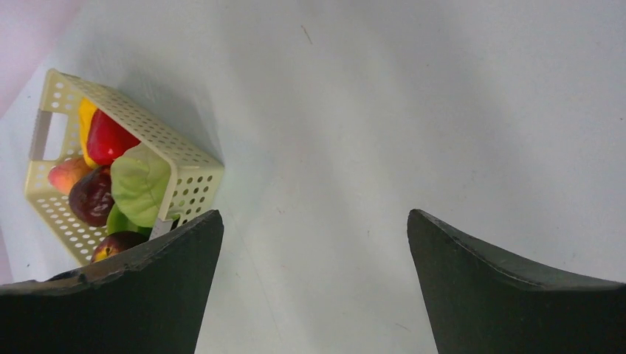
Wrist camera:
Prompt: Tell me if the point at <438, 170> is beyond 10 centimetres from the camera. (yes/no)
Response: yes

Prompt: Estimate how far the point at <32, 84> lies from the point at <475, 281> in the physical scene. Answer in cm.
Response: about 85.1 centimetres

Prompt: State how much farther from the camera the point at <164, 224> is than the point at <401, 57>. Answer in cm.
Response: about 4.5 centimetres

Prompt: Length of the straight line joining the point at <175, 259> and the point at <164, 224>? Answer in cm.
Response: about 26.5 centimetres

